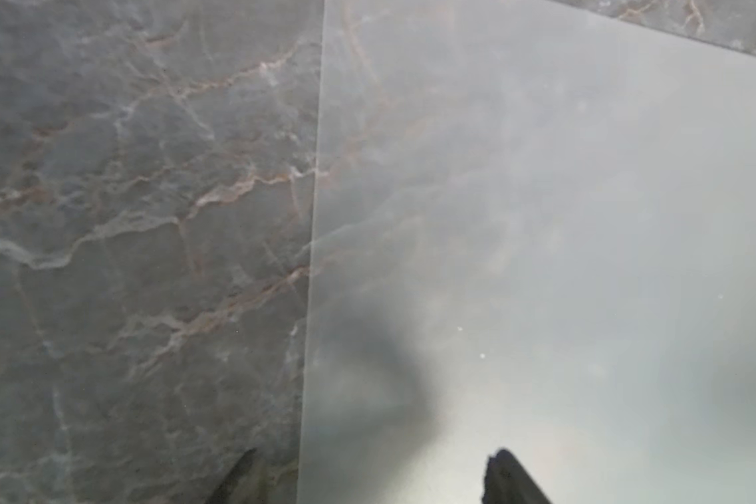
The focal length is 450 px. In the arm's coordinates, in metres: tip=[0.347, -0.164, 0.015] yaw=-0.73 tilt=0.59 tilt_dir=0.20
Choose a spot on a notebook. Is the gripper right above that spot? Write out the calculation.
Notebook: pixel (571, 283)
Going straight down, the gripper lands at: (362, 440)
Offset right in the image ~ 0.063 m
Offset up in the image ~ 0.031 m
Image right, in the arm's axes = (cos(yaw), sin(yaw)) = (cos(-0.73), sin(-0.73)) = (0.745, -0.667)
Image up, in the arm's axes = (-sin(yaw), cos(yaw)) = (0.667, 0.745)
Move = offset right * image right + offset up * image up = 0.063 * (0.745, -0.667) + 0.031 * (0.667, 0.745) = (0.068, -0.019) m
New position = tip + move = (0.347, -0.164) + (0.068, -0.019) = (0.415, -0.183) m
Distance to move = sqrt(0.068**2 + (-0.019)**2) = 0.071 m
Lined up (within 0.02 m)? 0.071 >= 0.02, so no
